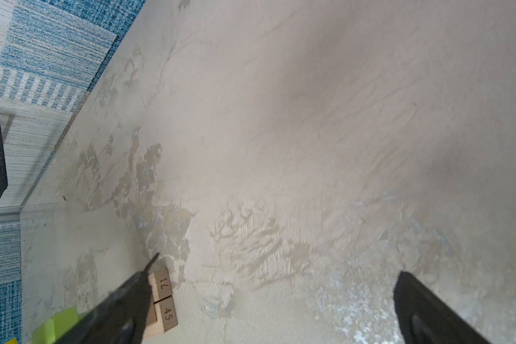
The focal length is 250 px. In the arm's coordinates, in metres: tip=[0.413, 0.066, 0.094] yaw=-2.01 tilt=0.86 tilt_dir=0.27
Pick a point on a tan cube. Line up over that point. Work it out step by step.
Tan cube: at (159, 280)
Where the gripper would land: (344, 248)
Gap right in the picture ≈ -0.186 m
Gap up in the picture ≈ -0.050 m
Picture right, in the arm's axes = (cos(yaw), sin(yaw)) = (cos(-2.01), sin(-2.01)) = (-0.425, -0.905)
Picture up, in the arm's axes = (-sin(yaw), cos(yaw)) = (0.905, -0.425)
Move = gap right * picture right + gap up * picture up = -0.186 * (-0.425, -0.905) + (-0.050) * (0.905, -0.425) = (0.034, 0.190) m
Target = tip + move = (0.413, 0.066) + (0.034, 0.190) = (0.447, 0.256) m
Distance to move = sqrt(0.034^2 + 0.190^2) = 0.193 m
Lined up already (within 0.02 m)? 0.193 >= 0.02, so no
